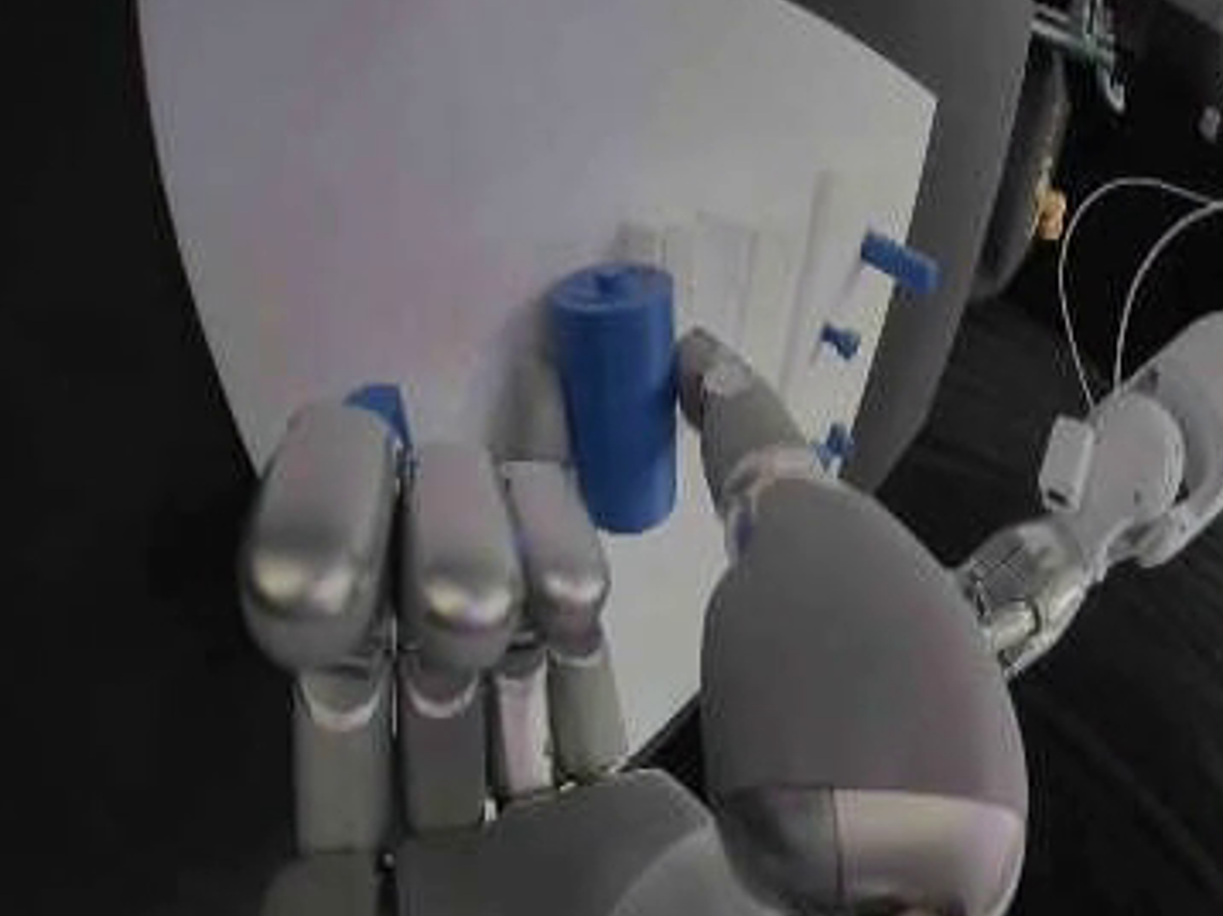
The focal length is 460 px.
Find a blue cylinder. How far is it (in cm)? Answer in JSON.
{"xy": [609, 326], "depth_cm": 10.1}
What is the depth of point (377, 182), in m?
0.075
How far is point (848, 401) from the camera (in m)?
0.310
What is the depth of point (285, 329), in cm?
7.5
